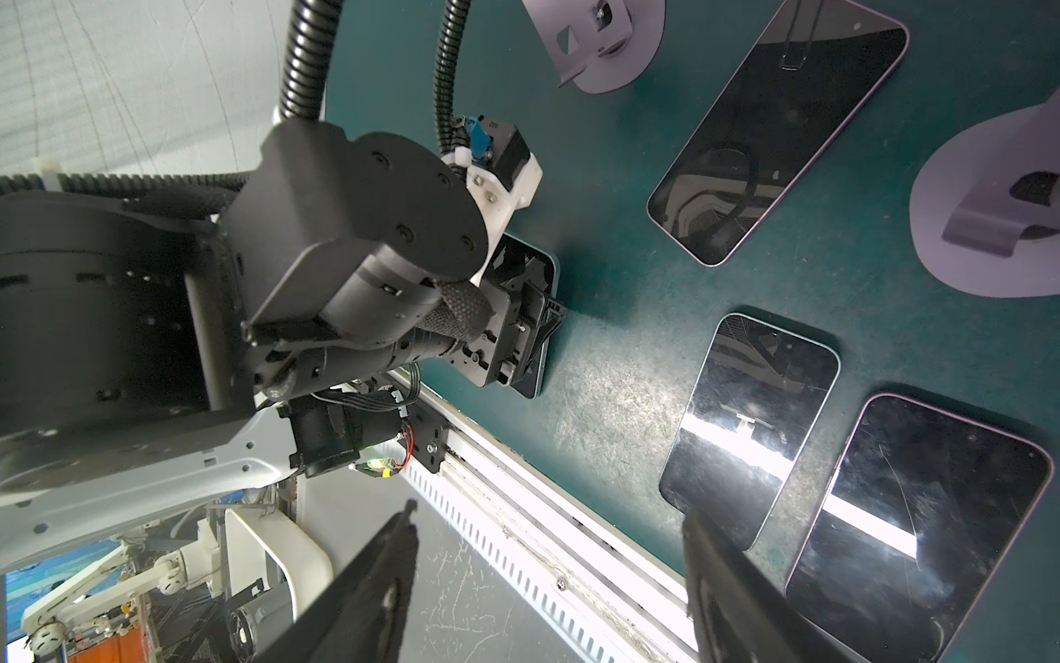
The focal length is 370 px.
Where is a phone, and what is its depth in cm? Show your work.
Pixel: (826, 51)
Opposite edges: (729, 81), (816, 157)
Span in pixels = sqrt((816 - 729)**2 + (157 - 81)**2) = 116 px
Real span ~ 7.2 cm
Depth = focal length * real span / span in pixels = 370 * 7.2 / 116 = 23.0 cm
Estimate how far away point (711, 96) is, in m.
0.255
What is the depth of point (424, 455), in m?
0.469
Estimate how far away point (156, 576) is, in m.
0.996
